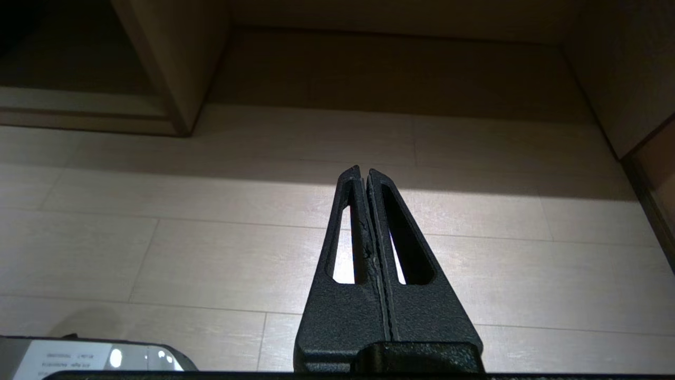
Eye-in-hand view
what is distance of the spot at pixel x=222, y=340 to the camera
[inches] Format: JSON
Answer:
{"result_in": 25.9}
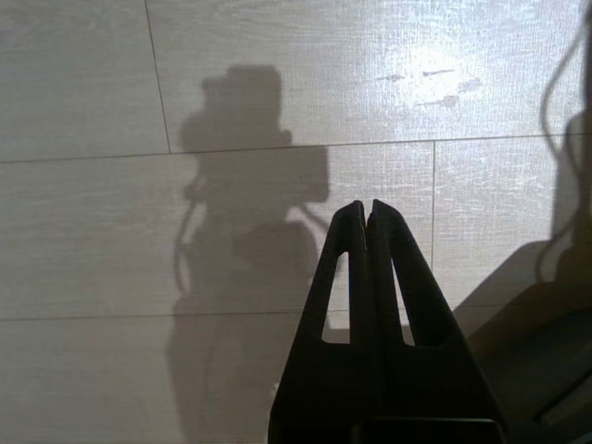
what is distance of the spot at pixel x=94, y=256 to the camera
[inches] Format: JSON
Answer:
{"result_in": 21.1}
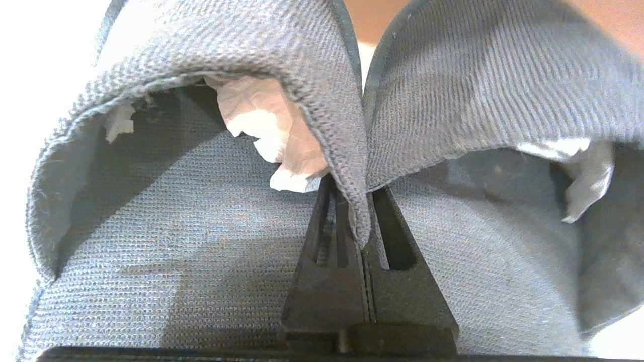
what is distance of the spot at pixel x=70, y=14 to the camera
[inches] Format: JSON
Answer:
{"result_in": 12.6}
